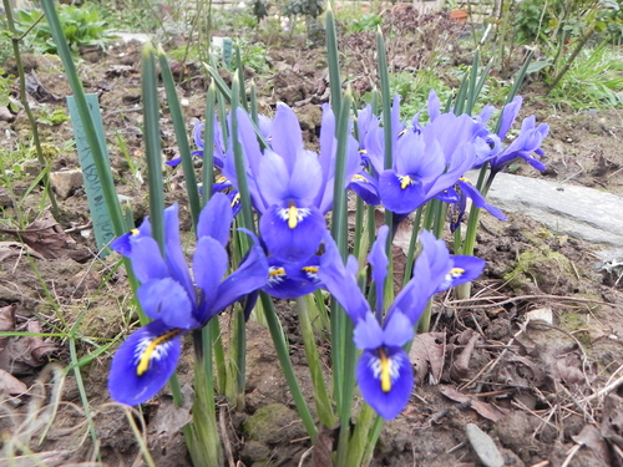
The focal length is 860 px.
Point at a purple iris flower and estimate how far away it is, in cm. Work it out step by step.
Pixel: (178, 295)
Endpoints: (118, 400), (228, 201)
Size in pixels = sqrt((228 - 118)^2 + (400 - 201)^2) = 227 px
Real size ≈ 7.9 cm
Distance from the camera = focal length * real size / size in pixels = 860 * 7.9 / 227 = 29.9 cm
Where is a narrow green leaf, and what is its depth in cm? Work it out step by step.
Pixel: (153, 145)
Endpoints: (148, 42), (163, 254)
Size in pixels = sqrt((163 - 148)^2 + (254 - 42)^2) = 213 px
Real size ≈ 7.3 cm
Distance from the camera = focal length * real size / size in pixels = 860 * 7.3 / 213 = 29.5 cm
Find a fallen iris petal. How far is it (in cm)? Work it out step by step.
Pixel: (145, 363)
Endpoints: (116, 400), (171, 328)
Size in pixels = sqrt((171 - 116)^2 + (400 - 328)^2) = 91 px
Real size ≈ 3.1 cm
Distance from the camera = focal length * real size / size in pixels = 860 * 3.1 / 91 = 29.3 cm
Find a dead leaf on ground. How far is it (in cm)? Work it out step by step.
Pixel: (475, 404)
Endpoints: (440, 389), (502, 416)
Size in pixels = sqrt((502 - 440)^2 + (416 - 389)^2) = 68 px
Real size ≈ 3.2 cm
Distance from the camera = focal length * real size / size in pixels = 860 * 3.2 / 68 = 40.5 cm
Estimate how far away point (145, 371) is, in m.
0.286
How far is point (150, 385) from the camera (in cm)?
28.4
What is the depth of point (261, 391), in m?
0.399
